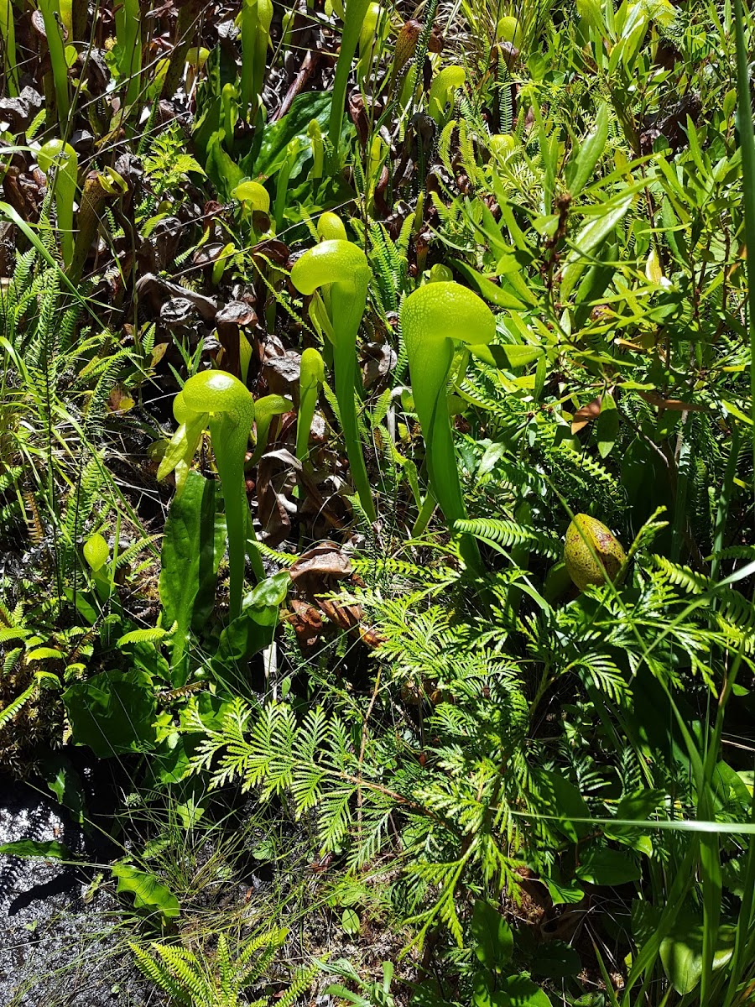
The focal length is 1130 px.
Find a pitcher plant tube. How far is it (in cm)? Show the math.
Location: (431, 382)
Edge pixels: (439, 283), (475, 571)
Size in the image = √((475 - 439)² + (571 - 283)²) = 290 px
Actual size ≈ 31.6 cm
Distance = focal length · actual size / size in the image = 1130 · 31.6 / 290 = 123.1 cm
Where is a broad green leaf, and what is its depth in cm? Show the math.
Location: (190, 565)
Edge pixels: (177, 686), (197, 474)
Size in the image = √((197 - 177)² + (686 - 474)²) = 213 px
Actual size ≈ 27.7 cm
Distance = focal length · actual size / size in the image = 1130 · 27.7 / 213 = 147.0 cm
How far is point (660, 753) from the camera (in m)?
1.186
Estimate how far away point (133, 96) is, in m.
1.975
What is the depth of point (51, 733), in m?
1.418
